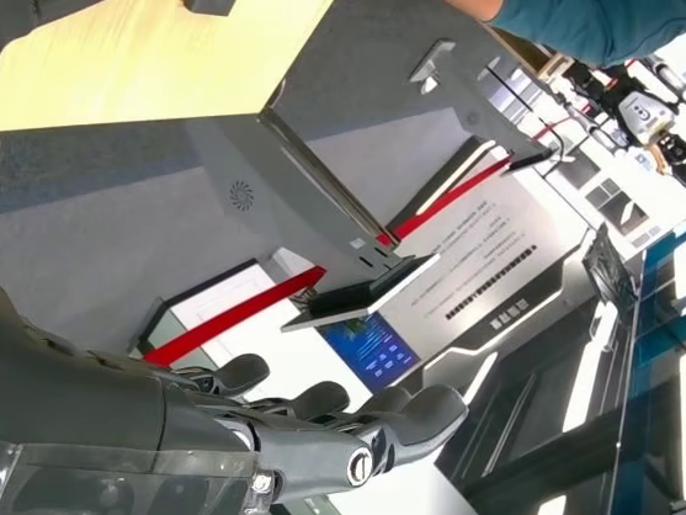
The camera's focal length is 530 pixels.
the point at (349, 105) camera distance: 116.9 in
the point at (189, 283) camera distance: 127.5 in
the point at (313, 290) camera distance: 60.2 in
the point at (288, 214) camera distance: 59.3 in
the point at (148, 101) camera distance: 21.6 in
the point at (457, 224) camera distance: 216.6 in
